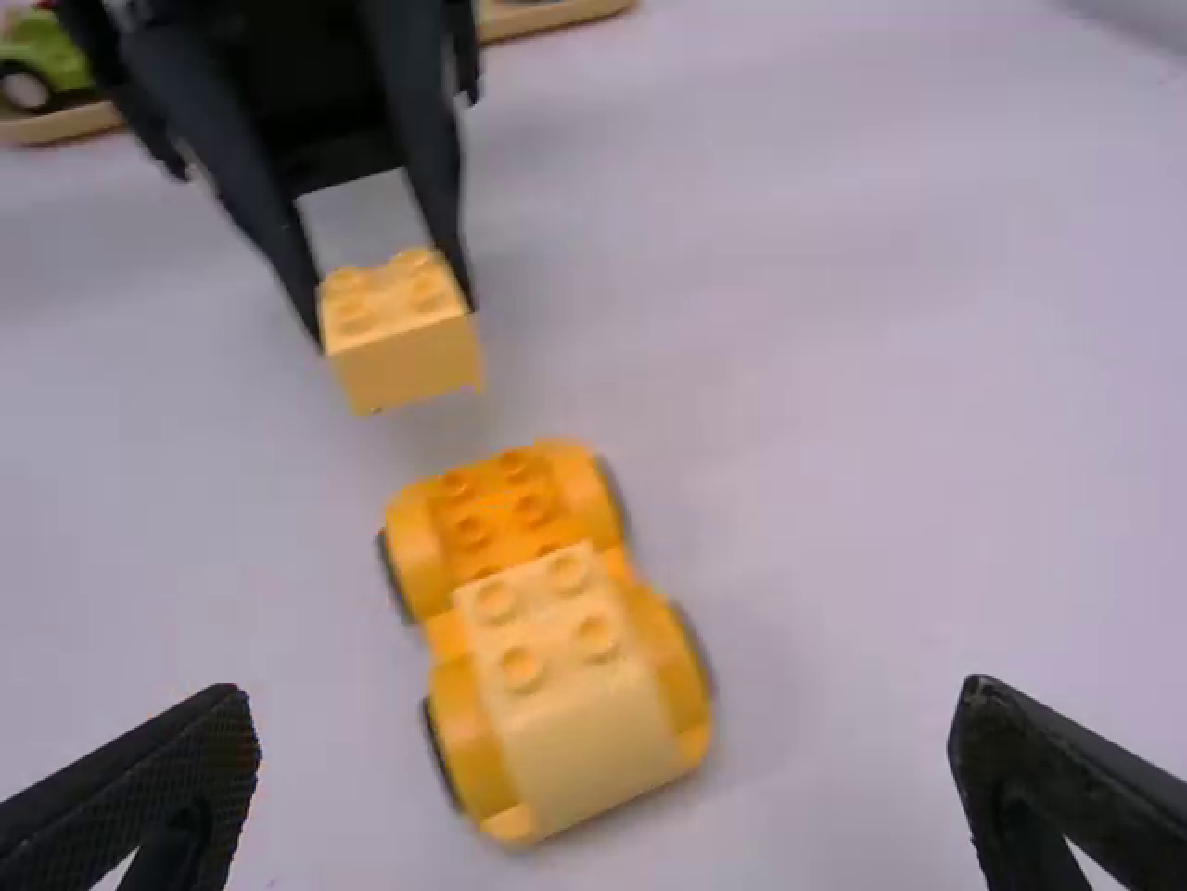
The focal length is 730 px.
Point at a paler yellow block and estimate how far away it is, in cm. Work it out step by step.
Position in the image: (397, 329)
Endpoints: (326, 345), (469, 314)
Span in the image = √((469 - 326)² + (345 - 314)²) = 146 px
Physical span ≈ 3.2 cm
Distance = focal length × physical span / span in the image = 730 × 3.2 / 146 = 16.0 cm
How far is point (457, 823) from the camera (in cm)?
16.4
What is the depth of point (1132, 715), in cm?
17.0
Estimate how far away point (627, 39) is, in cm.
41.6
